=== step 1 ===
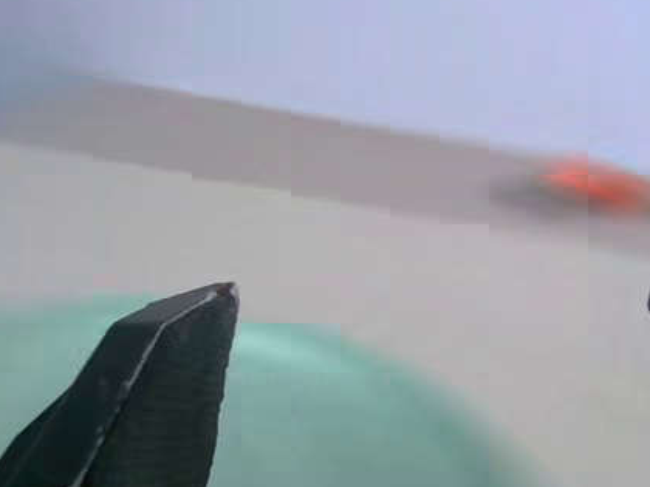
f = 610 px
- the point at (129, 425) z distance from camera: 2.6 inches
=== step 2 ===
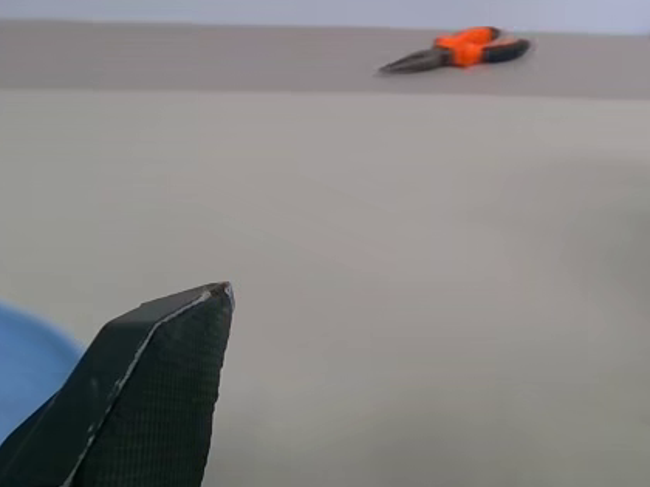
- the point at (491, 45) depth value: 20.9 inches
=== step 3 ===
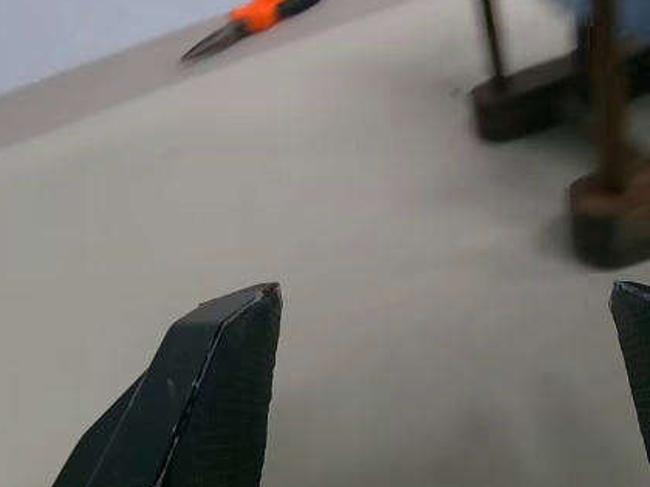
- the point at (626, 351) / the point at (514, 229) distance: 4.2 inches
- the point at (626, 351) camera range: 3.7 inches
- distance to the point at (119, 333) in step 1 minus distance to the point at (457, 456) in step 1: -5.1 inches
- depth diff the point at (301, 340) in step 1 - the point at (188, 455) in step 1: 7.4 inches
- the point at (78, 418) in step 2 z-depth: 2.6 inches
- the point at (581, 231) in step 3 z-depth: 7.0 inches
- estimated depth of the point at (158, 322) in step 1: 3.1 inches
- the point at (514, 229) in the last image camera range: 7.7 inches
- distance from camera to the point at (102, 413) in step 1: 2.5 inches
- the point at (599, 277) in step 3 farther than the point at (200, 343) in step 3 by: 3.6 inches
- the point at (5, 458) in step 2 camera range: 2.5 inches
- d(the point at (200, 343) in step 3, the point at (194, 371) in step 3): 0.2 inches
